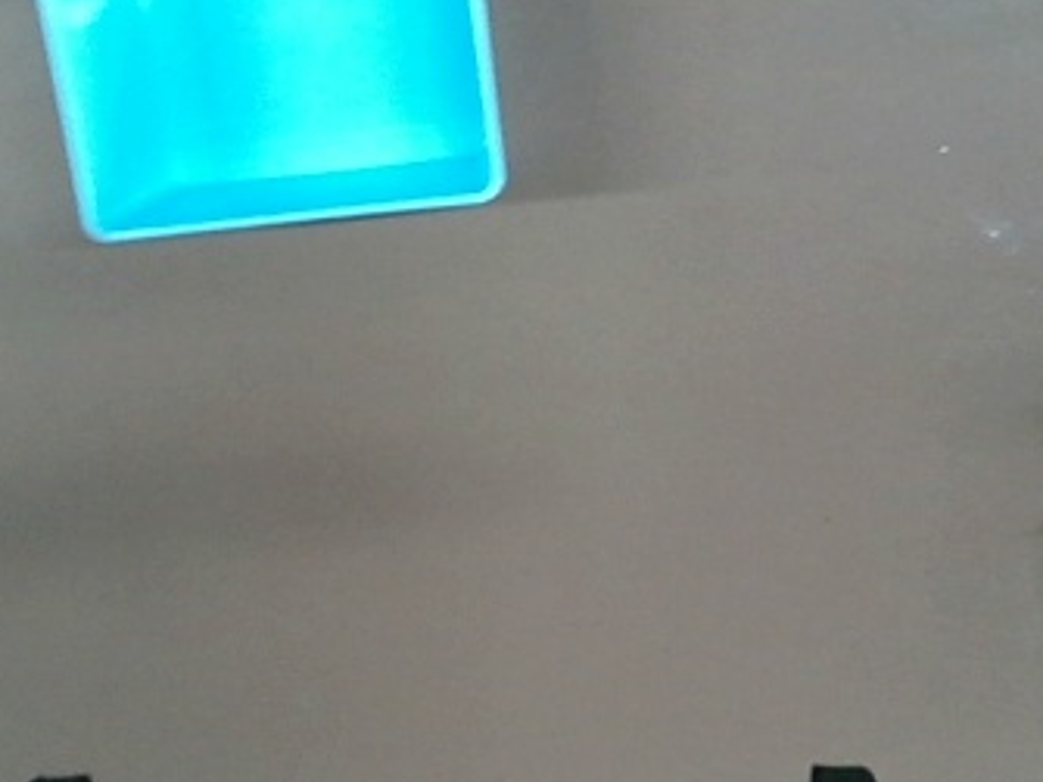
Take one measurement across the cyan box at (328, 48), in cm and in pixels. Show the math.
Real size ≈ 15.7 cm
Edges: (53, 82), (486, 29)
Apparent size = √((486 − 53)² + (82 − 29)²) = 436 px
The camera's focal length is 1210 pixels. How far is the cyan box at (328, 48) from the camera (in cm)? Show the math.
Depth = focal length × real size / apparent size = 1210 × 15.7 / 436 = 43.6 cm
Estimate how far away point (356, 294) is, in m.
0.487
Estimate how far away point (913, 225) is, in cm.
47.3
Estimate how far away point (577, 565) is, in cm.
51.3
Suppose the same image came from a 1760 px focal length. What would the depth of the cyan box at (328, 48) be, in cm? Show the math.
Depth = focal length × real size / apparent size = 1760 × 15.7 / 436 = 63.4 cm
